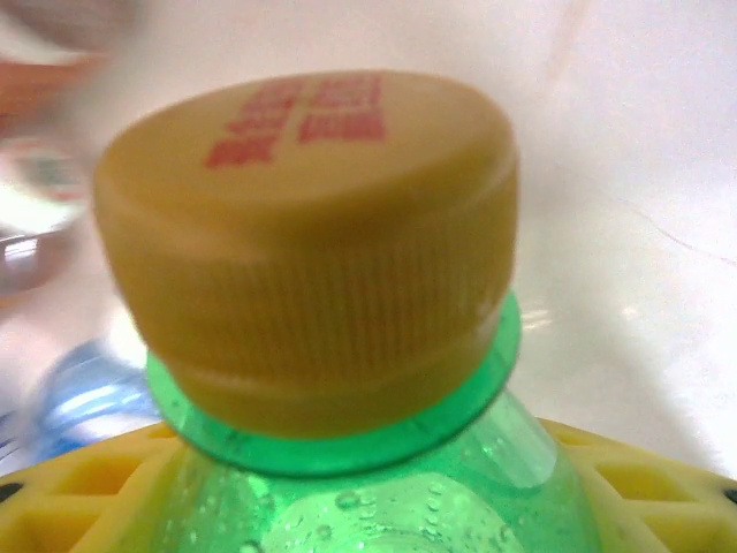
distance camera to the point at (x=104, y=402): 6.1 in
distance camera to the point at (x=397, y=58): 5.8 in
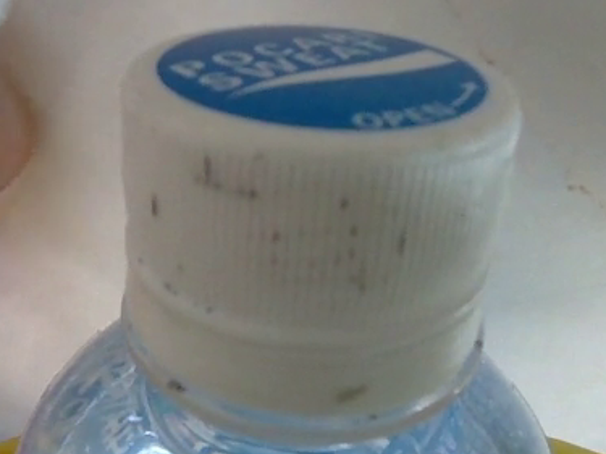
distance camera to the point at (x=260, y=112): 2.3 in
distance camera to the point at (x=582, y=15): 3.5 in
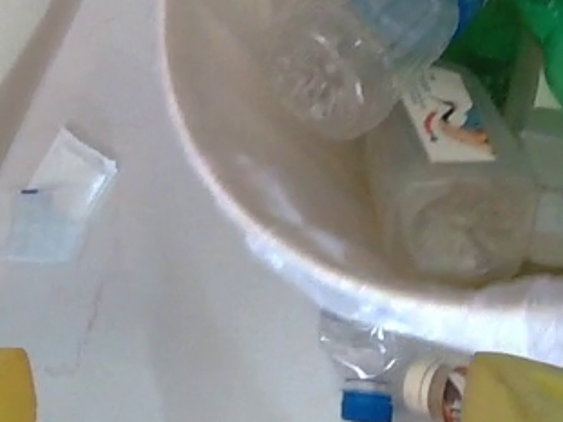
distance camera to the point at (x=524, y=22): 12.9 in
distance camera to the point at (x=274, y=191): 10.4 in
